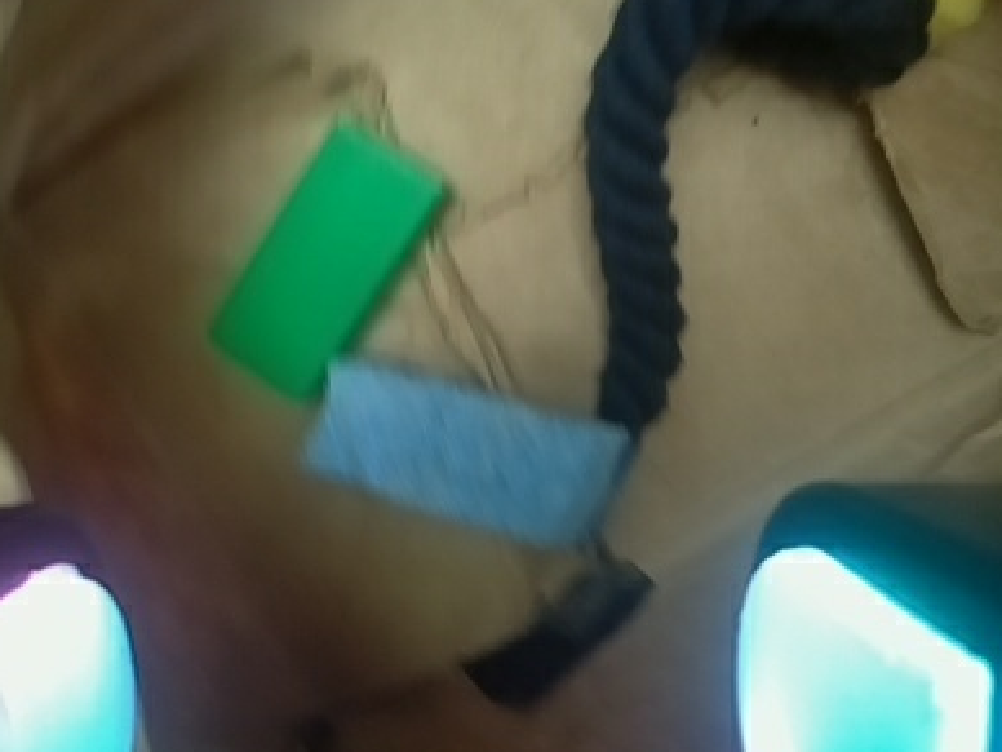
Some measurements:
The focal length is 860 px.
Which way should a virtual pan shift the view, left or right, so that the green block located at 329,262 drifts toward the edge?
Right.
If a loop walks image rows from top to bottom, which of the green block located at 329,262 or the light-blue speckled block located at 468,448 does it hit first?
The green block.
